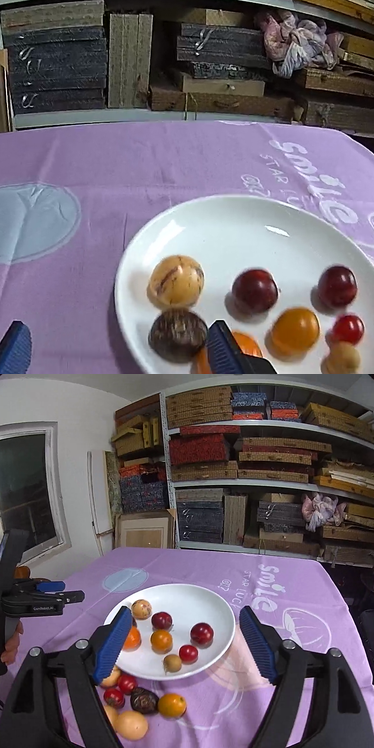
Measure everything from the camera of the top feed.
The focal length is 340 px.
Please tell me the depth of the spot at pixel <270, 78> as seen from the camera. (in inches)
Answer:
Roughly 53.2 in.
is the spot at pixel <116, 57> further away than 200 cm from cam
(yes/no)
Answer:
No.
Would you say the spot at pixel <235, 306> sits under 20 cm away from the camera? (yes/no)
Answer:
No.
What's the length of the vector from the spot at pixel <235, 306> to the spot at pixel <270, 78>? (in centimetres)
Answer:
Roughly 125.8 cm.
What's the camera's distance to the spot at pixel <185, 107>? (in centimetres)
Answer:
Roughly 132.8 cm.
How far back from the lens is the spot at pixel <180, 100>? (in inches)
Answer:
Roughly 51.9 in.
